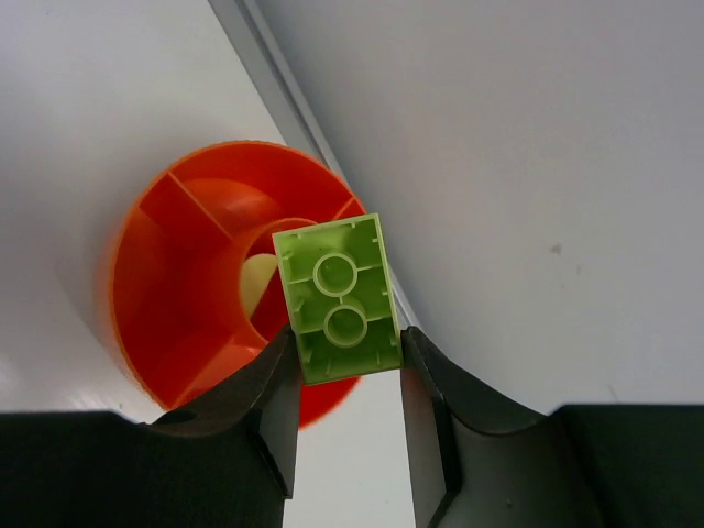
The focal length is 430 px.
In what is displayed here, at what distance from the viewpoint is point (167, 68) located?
0.282m

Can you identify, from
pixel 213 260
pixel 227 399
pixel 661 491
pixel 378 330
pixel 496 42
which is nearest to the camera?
pixel 661 491

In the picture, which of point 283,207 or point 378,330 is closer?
point 378,330

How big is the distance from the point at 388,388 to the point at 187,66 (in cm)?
29.7

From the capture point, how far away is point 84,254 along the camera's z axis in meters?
0.245

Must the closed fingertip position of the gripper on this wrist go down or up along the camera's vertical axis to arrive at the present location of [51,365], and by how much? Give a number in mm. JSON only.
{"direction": "down", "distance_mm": 31}

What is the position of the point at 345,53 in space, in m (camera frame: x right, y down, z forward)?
(-0.011, -0.166, 0.330)

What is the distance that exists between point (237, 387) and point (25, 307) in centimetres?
20.6

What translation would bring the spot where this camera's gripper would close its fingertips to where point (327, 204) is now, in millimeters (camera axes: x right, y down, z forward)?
(-17, -60, 109)

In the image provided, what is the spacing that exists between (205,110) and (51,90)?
0.087 m

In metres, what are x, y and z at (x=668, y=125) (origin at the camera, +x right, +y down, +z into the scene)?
(0.168, -0.078, 0.233)

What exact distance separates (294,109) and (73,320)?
0.232m

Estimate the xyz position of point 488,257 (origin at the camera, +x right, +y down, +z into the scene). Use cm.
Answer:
(10.7, -1.0, 35.9)

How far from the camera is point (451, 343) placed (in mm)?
441

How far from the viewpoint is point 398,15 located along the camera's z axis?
0.939ft

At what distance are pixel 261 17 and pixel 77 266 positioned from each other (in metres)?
0.241

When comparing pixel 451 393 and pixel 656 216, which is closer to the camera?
pixel 451 393

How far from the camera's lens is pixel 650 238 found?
0.271m

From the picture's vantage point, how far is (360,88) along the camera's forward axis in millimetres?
342

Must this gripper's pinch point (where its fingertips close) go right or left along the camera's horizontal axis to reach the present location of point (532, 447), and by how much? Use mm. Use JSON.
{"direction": "right", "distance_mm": 21}

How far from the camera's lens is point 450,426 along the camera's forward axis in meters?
0.071

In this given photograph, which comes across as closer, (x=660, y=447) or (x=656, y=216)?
(x=660, y=447)

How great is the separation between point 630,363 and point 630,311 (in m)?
0.048

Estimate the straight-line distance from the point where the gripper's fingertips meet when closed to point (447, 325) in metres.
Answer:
0.296

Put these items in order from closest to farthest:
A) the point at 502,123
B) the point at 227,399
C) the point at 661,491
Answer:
1. the point at 661,491
2. the point at 227,399
3. the point at 502,123

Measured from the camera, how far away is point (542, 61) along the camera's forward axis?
0.251m

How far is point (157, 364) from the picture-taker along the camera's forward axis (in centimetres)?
22.5
